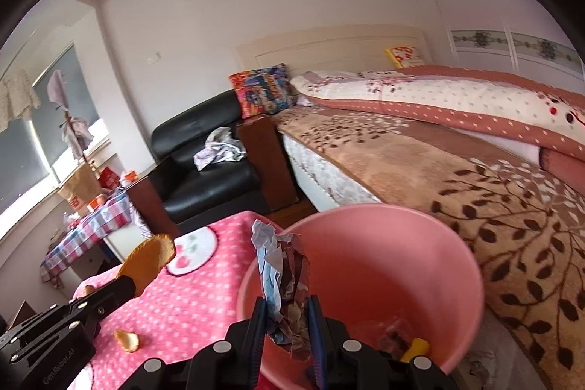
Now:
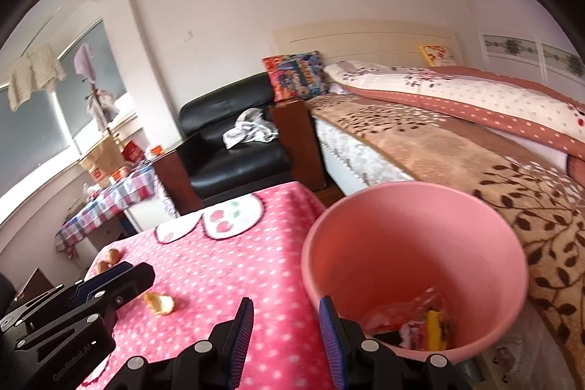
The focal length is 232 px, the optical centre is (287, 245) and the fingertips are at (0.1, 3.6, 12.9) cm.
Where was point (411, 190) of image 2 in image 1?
[357, 215]
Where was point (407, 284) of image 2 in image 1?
[370, 308]
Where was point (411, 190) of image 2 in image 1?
[356, 214]
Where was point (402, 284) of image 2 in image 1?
[364, 308]
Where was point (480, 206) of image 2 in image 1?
[432, 223]
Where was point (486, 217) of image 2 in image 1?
[439, 234]
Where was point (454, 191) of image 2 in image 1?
[403, 209]
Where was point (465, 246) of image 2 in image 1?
[422, 266]
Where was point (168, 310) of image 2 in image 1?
[134, 347]
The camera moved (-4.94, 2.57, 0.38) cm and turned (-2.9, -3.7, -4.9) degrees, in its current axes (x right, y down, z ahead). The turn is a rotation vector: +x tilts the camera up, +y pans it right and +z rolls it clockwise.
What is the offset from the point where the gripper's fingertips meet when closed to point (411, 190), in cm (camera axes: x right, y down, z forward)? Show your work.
Same point in image 1: (357, 215)
Lens distortion: too large to triangulate
Depth ≈ 25.5 cm
Right of the camera ≈ 15.5 cm
Down from the camera ≈ -6.8 cm
From the fingertips = (right, down, depth) - fingertips = (15.5, -6.8, 25.5) - (0.1, 3.6, 12.9) = (15.4, -10.4, 12.6) cm
Between the fingers? no
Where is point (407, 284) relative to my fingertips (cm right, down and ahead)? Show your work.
Same point in image 1: (370, 308)
Lens distortion: too large to triangulate
Depth ≈ 32.1 cm
Right of the camera ≈ 18.6 cm
Down from the camera ≈ 6.0 cm
From the fingertips = (right, down, depth) - fingertips = (18.6, 6.0, 32.1) - (0.1, 3.6, 12.9) = (18.5, 2.4, 19.2) cm
Between the fingers? no
